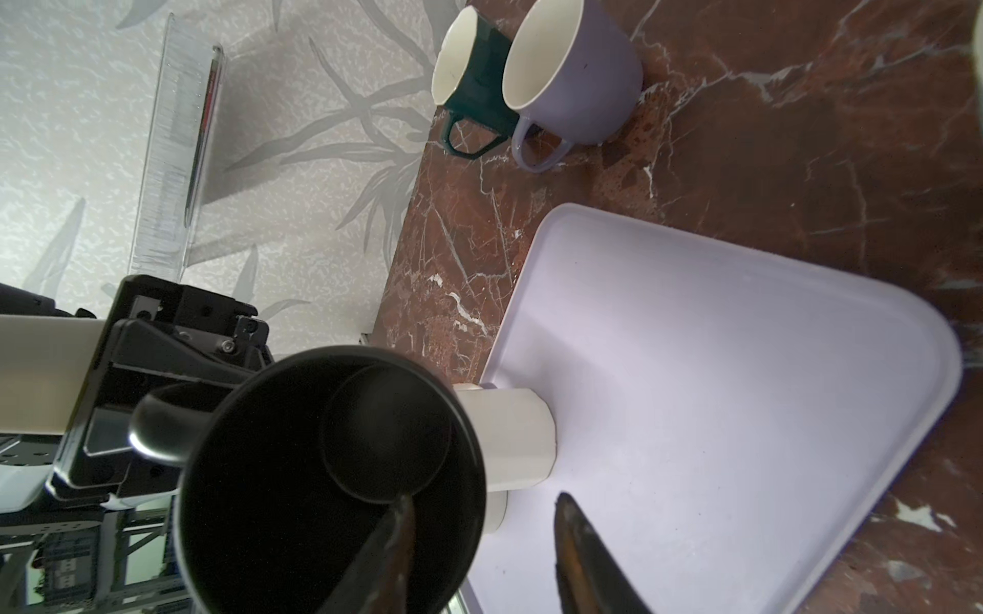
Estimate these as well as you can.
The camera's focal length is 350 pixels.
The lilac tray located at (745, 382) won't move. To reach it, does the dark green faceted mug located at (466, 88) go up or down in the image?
down

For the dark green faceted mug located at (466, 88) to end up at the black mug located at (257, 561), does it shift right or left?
left

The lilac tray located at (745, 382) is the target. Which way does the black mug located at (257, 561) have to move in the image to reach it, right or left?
right

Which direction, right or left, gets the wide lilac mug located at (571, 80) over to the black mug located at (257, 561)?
left

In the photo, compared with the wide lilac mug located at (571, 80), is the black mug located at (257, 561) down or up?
down

